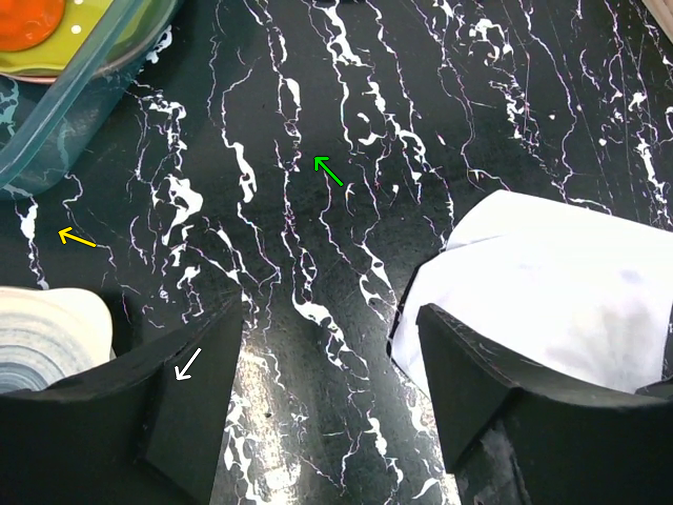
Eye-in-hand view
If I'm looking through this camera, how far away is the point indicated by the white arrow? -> 87 mm
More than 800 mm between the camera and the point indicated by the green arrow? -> no
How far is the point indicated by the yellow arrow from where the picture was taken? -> 327 mm
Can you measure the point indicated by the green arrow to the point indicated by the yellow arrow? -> 216 mm
